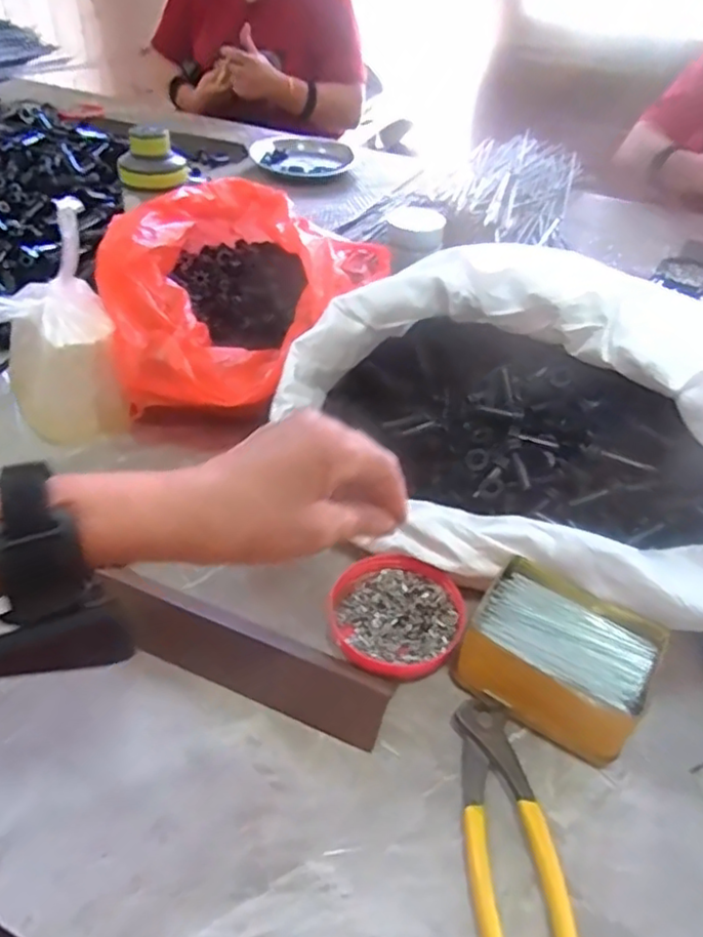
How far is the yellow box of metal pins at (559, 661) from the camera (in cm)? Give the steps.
Opposite edges: (472, 619), (646, 706)
Physical span ~ 12.5 cm
Apparent span = sqrt((646 - 472)**2 + (706 - 619)**2) = 195 px
Focal length ~ 660 px
Distance = focal length * physical span / apparent span = 660 * 12.5 / 195 = 42.3 cm
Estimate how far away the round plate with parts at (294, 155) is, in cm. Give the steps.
Opposite edges: (249, 154), (353, 161)
Physical span ~ 18.4 cm
Apparent span = sqrt((353 - 249)**2 + (161 - 154)**2) = 104 px
Distance = focal length * physical span / apparent span = 660 * 18.4 / 104 = 116.8 cm
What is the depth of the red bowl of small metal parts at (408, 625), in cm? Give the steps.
Opposite edges: (328, 617), (466, 617)
Physical span ~ 9.6 cm
Apparent span = 466 - 328 = 138 px
Distance = focal length * physical span / apparent span = 660 * 9.6 / 138 = 45.9 cm
